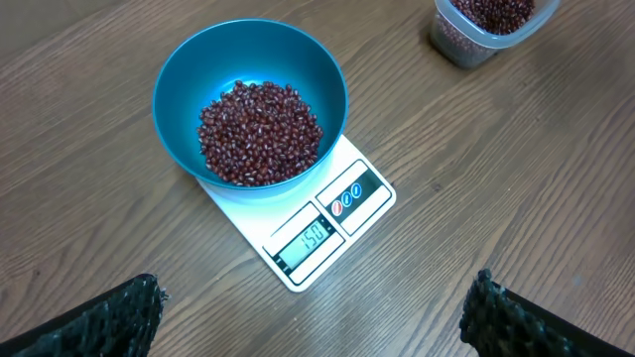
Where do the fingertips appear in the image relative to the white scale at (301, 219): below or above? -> Below
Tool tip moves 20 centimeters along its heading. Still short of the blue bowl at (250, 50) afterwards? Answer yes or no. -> Yes
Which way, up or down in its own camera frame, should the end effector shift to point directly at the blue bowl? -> up
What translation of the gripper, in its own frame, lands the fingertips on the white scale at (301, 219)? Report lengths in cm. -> 1.8 to the left; 10.9 down; 20.7 forward
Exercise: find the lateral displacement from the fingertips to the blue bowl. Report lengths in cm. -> 7.0 to the left
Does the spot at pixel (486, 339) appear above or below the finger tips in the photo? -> Below
